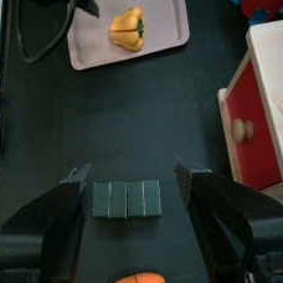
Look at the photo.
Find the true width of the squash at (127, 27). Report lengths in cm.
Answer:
About 6.2 centimeters.
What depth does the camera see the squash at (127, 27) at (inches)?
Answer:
About 13.2 inches.
